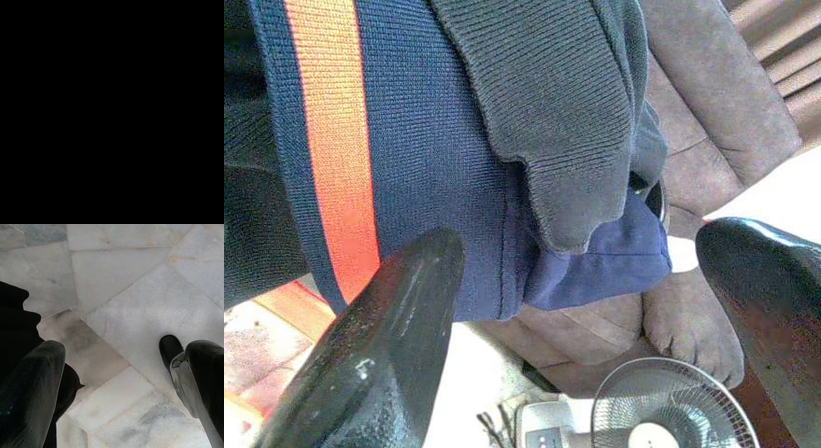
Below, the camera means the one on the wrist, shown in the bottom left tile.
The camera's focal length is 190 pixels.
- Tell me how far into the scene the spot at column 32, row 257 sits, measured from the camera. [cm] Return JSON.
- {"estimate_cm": 71.0}
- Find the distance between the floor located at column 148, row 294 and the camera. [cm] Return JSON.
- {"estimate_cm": 62.6}
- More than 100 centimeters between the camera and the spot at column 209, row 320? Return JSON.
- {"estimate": false}
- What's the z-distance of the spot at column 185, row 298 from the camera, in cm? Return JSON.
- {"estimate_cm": 60.6}
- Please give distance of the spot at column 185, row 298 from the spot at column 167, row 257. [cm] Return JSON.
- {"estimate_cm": 14.3}
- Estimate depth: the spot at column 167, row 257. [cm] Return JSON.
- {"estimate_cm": 61.2}
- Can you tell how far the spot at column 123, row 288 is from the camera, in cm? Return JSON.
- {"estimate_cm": 64.0}
